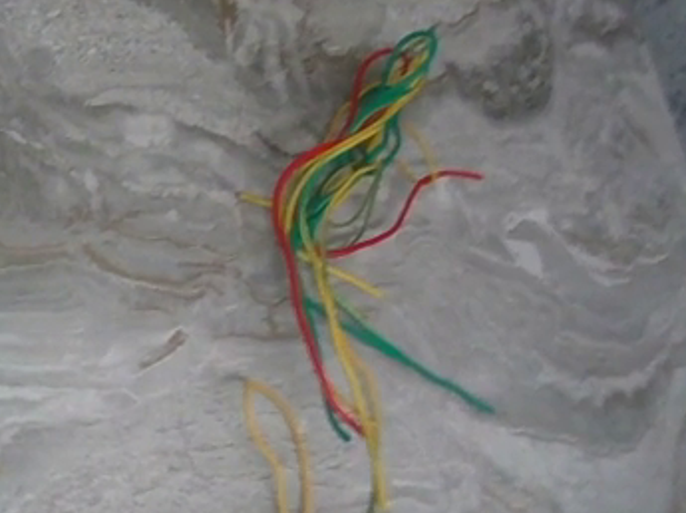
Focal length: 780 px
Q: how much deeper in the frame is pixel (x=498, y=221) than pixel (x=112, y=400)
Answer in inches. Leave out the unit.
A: 6.7
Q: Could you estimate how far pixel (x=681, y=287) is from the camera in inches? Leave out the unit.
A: 21.8
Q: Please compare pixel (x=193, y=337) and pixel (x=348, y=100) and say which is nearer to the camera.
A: pixel (x=193, y=337)
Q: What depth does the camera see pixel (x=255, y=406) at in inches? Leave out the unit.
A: 12.4
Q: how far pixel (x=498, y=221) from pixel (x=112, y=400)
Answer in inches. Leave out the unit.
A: 9.9
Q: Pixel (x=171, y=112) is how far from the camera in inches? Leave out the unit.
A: 13.0
